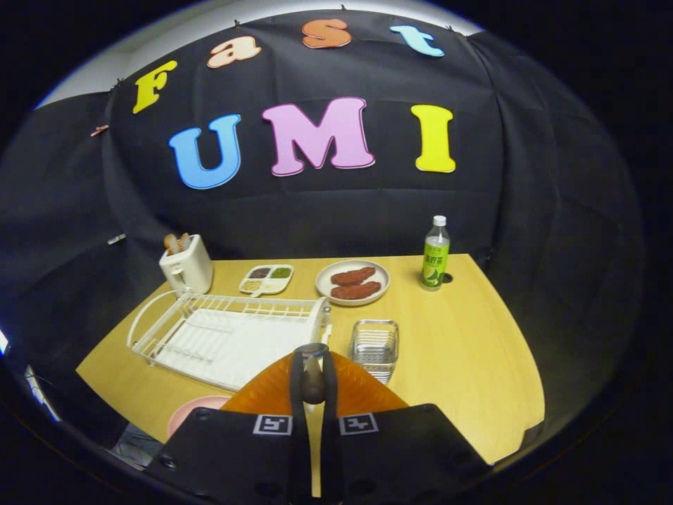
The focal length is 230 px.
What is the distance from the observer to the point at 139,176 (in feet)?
2.384

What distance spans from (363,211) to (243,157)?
1.625ft

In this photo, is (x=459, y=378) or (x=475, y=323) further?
(x=475, y=323)

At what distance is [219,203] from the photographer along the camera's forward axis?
803 millimetres

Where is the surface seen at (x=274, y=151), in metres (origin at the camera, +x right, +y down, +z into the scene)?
(-0.210, -0.411, 0.719)

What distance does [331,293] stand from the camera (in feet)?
1.952

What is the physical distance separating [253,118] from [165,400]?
0.983 metres

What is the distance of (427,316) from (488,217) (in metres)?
0.632

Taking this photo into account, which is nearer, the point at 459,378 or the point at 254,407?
the point at 254,407

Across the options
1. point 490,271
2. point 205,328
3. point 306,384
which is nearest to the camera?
point 306,384

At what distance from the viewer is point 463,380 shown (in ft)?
0.990

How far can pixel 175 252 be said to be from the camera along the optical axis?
0.596 metres

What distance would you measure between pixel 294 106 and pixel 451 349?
36.29 inches

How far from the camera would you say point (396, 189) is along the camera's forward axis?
30.31 inches

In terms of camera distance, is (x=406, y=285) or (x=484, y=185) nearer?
(x=406, y=285)

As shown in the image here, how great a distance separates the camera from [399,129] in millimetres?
672

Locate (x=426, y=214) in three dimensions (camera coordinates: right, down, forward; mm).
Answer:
(339, -165, 807)

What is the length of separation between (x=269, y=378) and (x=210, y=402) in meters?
0.327

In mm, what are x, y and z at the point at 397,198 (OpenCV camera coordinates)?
(219, -223, 785)

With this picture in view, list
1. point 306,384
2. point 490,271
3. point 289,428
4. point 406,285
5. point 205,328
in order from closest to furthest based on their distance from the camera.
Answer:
point 289,428 → point 306,384 → point 205,328 → point 406,285 → point 490,271

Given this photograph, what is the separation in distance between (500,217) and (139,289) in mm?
1740

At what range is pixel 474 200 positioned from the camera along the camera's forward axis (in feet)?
2.540

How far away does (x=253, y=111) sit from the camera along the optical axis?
645 mm
